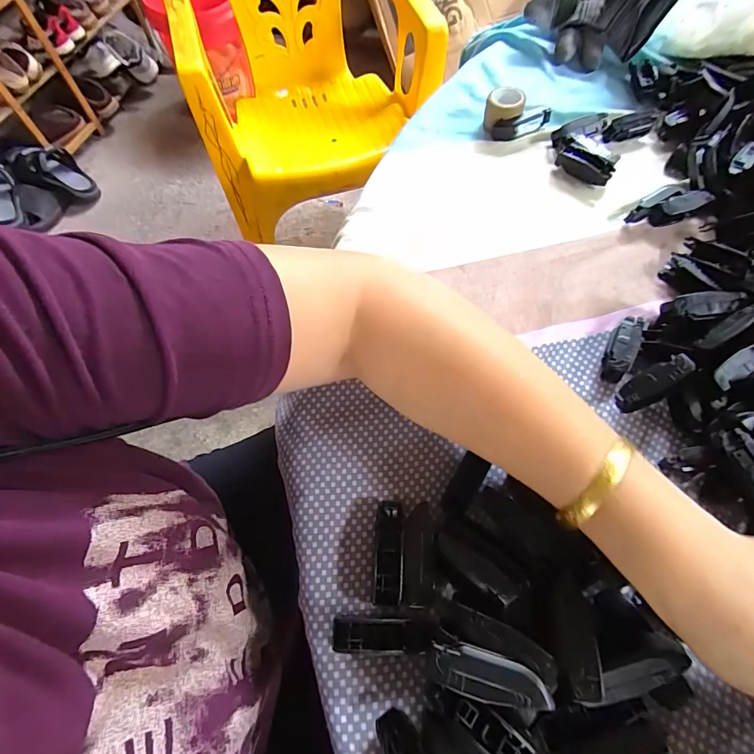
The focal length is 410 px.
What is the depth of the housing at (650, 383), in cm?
27.2
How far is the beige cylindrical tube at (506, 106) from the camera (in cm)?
38.5
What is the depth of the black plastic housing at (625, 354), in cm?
29.3
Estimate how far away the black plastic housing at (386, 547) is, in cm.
24.6
